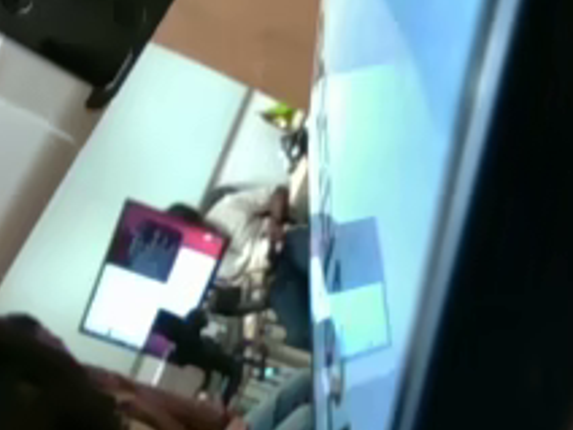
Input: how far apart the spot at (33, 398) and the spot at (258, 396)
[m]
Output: 2.13 m
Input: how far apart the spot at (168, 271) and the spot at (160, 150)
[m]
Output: 1.15 m
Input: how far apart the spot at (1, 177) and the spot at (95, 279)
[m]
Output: 2.79 m
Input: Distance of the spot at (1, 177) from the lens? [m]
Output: 0.24 m
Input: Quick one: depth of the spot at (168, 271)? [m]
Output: 2.91 m
